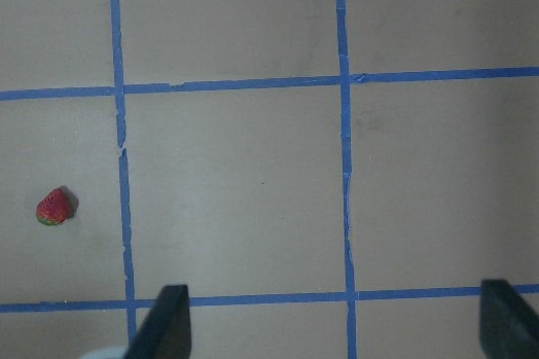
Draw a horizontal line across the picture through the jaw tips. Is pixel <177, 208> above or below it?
above
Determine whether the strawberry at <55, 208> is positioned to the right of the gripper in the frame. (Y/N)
N
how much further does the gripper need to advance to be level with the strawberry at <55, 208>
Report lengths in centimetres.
33.2
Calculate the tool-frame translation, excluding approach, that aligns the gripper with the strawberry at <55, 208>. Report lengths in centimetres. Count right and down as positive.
(-26.8, 6.8)
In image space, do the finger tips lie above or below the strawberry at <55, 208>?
below
